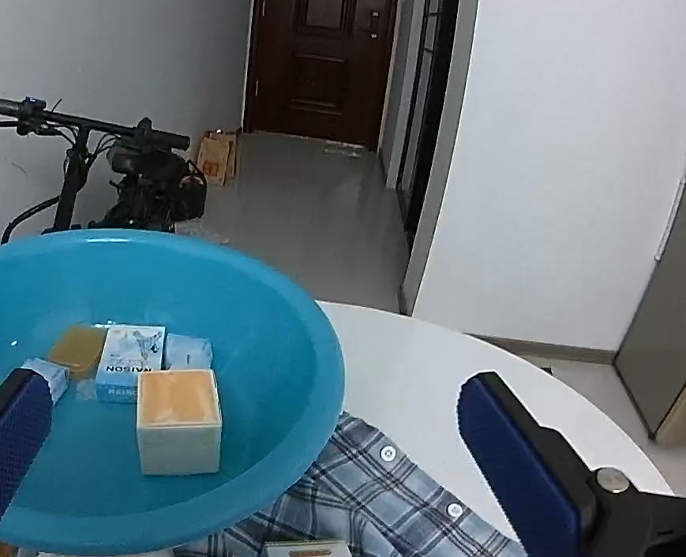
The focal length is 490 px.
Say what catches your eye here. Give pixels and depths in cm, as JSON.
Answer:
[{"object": "hallway floor", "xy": [301, 196], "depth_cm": 294.3}]

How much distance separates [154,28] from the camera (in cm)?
185.7

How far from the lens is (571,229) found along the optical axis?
5.289ft

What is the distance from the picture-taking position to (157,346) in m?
0.417

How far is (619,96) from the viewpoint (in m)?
1.367

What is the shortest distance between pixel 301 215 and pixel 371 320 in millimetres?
2173

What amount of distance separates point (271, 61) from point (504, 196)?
9.938 feet

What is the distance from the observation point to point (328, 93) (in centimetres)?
400.0

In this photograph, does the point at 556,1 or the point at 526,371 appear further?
the point at 556,1

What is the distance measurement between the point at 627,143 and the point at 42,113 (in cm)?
173.4

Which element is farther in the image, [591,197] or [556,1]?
[591,197]

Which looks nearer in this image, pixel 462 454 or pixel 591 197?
pixel 462 454

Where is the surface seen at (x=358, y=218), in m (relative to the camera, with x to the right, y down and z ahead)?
(0.094, -0.342, 2.806)

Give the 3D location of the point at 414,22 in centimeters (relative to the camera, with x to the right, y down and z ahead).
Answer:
(54.6, -168.6, 292.2)

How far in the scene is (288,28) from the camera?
3.722 metres

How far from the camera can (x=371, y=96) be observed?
157.45 inches

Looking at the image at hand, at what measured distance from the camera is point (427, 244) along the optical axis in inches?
68.18

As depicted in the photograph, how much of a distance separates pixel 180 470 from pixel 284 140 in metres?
3.967
